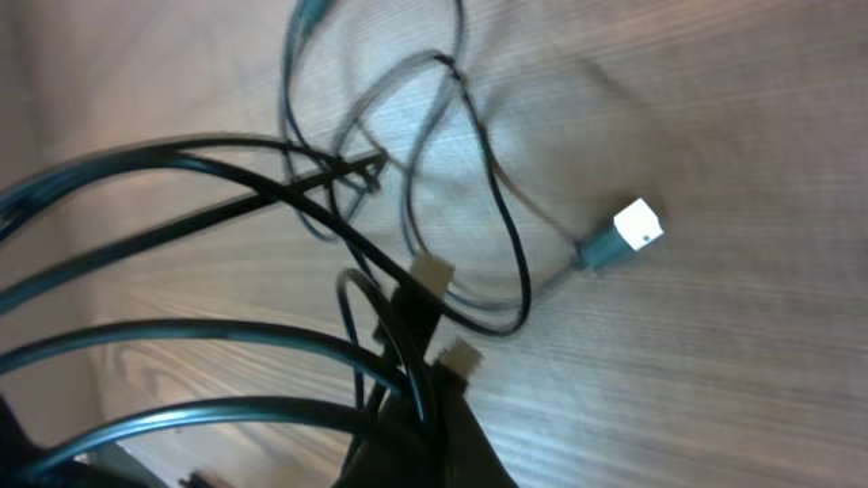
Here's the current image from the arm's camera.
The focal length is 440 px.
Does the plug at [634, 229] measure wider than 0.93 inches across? No.
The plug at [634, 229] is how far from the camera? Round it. Roughly 0.17 meters from the viewpoint.
